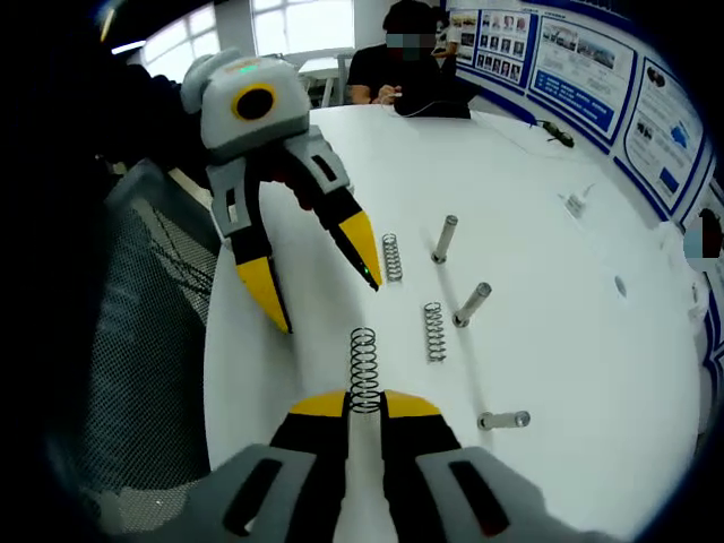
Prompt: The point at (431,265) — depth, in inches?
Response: about 9.6 in

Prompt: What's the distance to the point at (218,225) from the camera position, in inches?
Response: about 5.1 in

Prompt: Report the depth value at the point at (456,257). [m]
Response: about 0.249 m

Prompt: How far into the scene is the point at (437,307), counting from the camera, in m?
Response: about 0.216 m

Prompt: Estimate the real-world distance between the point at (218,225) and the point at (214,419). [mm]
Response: about 167 mm

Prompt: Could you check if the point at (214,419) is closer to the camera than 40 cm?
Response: yes

